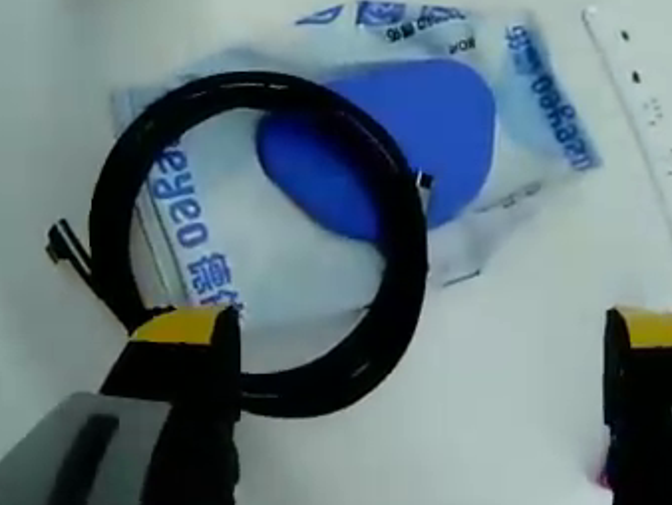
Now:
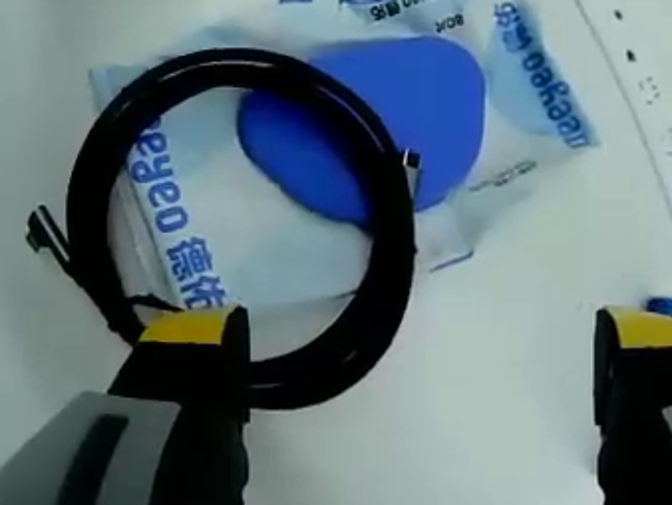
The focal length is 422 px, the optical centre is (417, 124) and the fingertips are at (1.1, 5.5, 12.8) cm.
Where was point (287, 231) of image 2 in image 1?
[304, 248]
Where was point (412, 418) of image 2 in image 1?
[419, 427]
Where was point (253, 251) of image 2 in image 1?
[272, 266]
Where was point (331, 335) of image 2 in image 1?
[344, 347]
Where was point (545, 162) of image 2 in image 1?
[551, 183]
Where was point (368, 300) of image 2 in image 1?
[381, 314]
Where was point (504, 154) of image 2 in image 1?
[512, 175]
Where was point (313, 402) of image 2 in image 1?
[324, 412]
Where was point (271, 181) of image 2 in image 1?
[289, 200]
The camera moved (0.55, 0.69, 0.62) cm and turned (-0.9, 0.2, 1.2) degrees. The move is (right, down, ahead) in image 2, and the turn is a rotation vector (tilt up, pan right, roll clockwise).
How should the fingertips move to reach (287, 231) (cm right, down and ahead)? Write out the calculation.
Match in image 1: (304, 248)
Lens distortion: too large to triangulate
Depth by eye: about 15.4 cm
Right of the camera: about -5.1 cm
Down from the camera: about 4.2 cm
From the fingertips = (right, down, depth) - fingertips = (-5.1, 4.2, 15.4) - (1.1, 5.5, 12.8) = (-6.2, -1.3, 2.6) cm
Is that point where the fingertips would close? no
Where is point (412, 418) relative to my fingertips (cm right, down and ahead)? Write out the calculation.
Match in image 1: (419, 427)
Lens distortion: too large to triangulate
Depth by eye: about 16.4 cm
Right of the camera: about -0.3 cm
Down from the camera: about 13.9 cm
From the fingertips = (right, down, depth) - fingertips = (-0.3, 13.9, 16.4) - (1.1, 5.5, 12.8) = (-1.4, 8.4, 3.6) cm
Is that point where the fingertips would close? no
